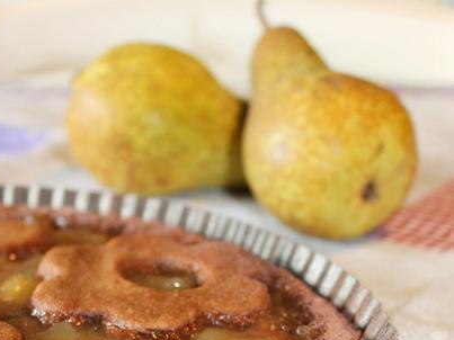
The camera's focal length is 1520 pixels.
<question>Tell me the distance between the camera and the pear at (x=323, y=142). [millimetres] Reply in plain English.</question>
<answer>Approximately 640 millimetres.</answer>
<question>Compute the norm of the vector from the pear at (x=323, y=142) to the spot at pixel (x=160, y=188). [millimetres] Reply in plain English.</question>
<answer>Best guess: 101 millimetres.</answer>
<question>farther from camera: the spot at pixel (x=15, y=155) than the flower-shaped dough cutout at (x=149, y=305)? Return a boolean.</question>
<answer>true</answer>
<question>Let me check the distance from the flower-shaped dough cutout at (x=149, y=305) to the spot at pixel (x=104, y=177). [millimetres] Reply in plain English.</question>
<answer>roughly 186 millimetres</answer>
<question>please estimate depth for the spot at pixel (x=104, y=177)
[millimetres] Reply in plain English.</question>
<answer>The spot at pixel (x=104, y=177) sits about 714 millimetres away.</answer>
